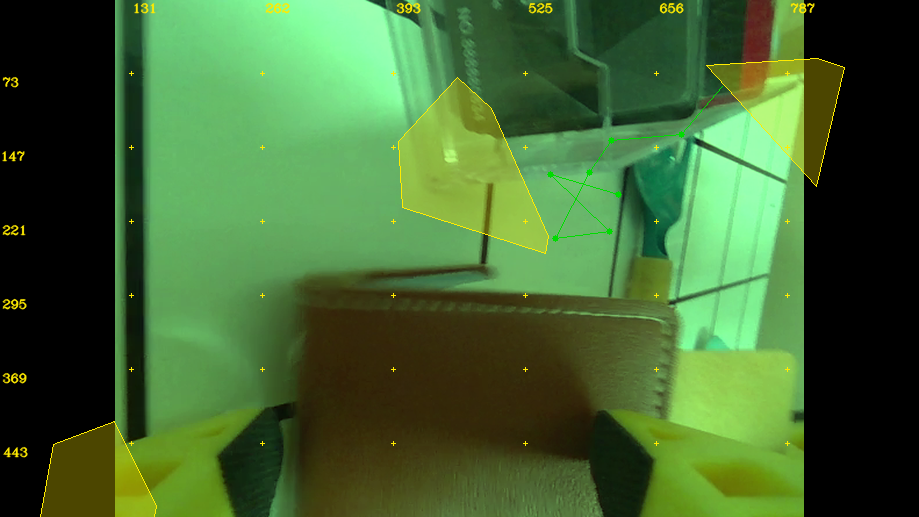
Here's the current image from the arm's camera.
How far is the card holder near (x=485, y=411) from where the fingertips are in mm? 11
